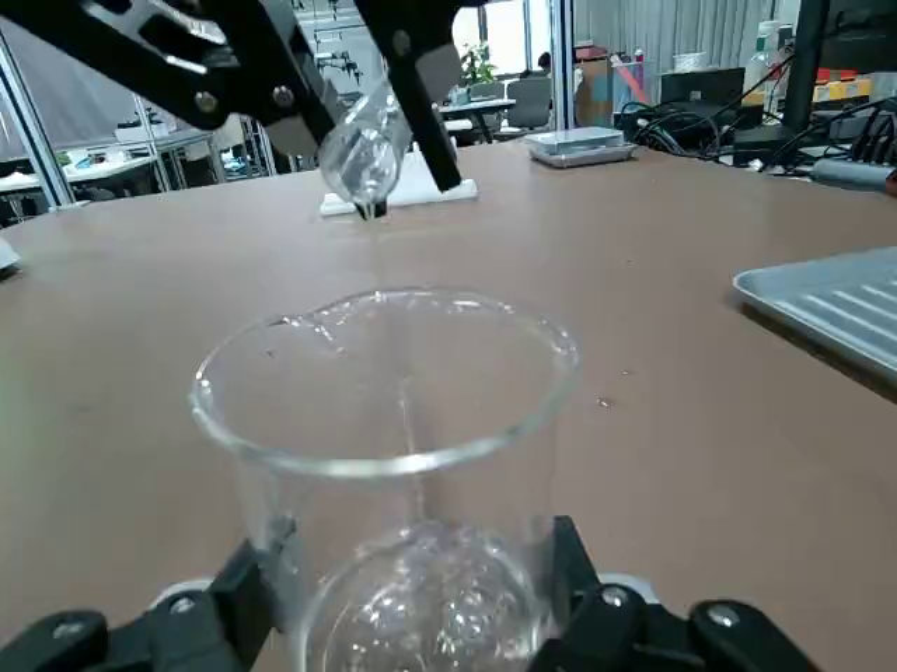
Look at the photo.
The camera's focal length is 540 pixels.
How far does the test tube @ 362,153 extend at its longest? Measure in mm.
39
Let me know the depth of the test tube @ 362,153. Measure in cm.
19.2
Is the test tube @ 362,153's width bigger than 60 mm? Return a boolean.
False
